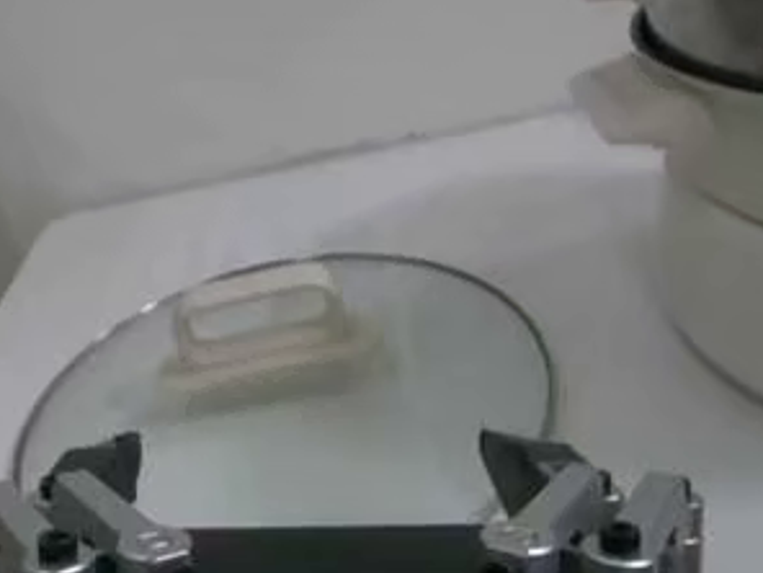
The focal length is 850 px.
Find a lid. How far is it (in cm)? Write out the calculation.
Location: (308, 383)
Endpoints: (47, 389), (552, 389)
Size in the image = 552 - 47 = 505 px
Actual size ~ 28.5 cm
Distance = focal length * actual size / size in the image = 850 * 28.5 / 505 = 48.0 cm
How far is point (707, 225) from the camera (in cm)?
35.8
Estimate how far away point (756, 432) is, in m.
0.357
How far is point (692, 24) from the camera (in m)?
0.324
